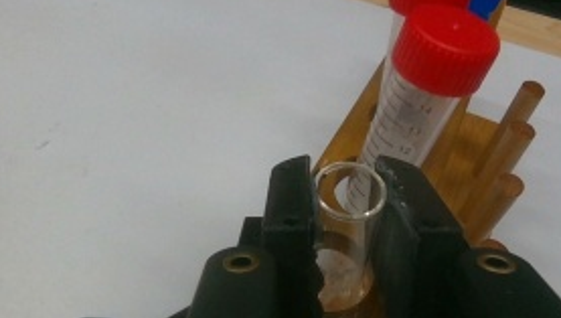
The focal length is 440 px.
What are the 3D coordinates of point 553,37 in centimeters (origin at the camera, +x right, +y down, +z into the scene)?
(23.4, -10.4, 36.7)

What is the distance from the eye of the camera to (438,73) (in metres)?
0.089

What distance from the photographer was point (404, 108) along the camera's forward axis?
10.0 centimetres

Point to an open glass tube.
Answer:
(343,233)

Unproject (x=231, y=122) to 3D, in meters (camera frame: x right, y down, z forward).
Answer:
(-0.028, -0.021, 0.263)

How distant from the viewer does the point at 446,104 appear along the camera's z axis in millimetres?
96

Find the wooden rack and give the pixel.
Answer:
(489, 181)

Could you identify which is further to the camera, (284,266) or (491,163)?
(491,163)

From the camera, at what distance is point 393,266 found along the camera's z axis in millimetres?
80

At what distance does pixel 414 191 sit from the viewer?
0.276 feet

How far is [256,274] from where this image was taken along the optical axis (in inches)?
2.66

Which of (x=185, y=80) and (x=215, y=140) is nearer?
(x=215, y=140)

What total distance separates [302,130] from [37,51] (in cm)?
19.4

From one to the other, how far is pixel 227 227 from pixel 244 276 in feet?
0.490

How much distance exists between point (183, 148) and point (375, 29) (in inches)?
6.97

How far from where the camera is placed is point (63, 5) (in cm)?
34.8

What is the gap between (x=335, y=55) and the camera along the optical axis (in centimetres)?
30.9

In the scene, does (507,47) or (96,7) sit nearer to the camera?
(507,47)
